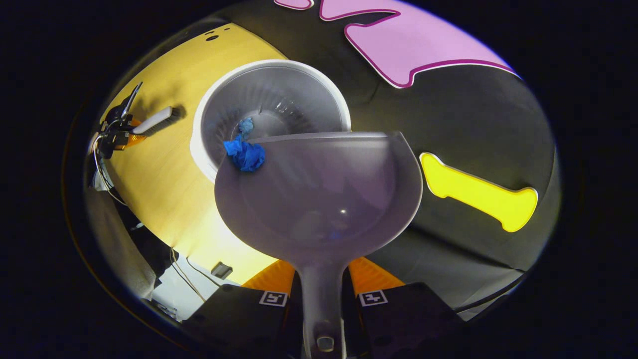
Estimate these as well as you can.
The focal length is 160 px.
Q1. Locate a paler blue wad and estimate the distance from the camera (centimetres).
A1. [245, 124], 26 cm

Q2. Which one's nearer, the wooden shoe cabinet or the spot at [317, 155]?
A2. Not in frame.

Q3. Identify whichever of the spot at [422, 260] and the spot at [396, 93] lies farther from the camera.
A3. The spot at [422, 260].

Q4. How far is the grey dustpan from where the picture was taken? Report lengths in centimetres. Round it.
A4. Approx. 17 cm.

Q5. From the camera, how far is the spot at [205, 186]? Report lengths in centimetres. Round it.
A5. Approx. 35 cm.

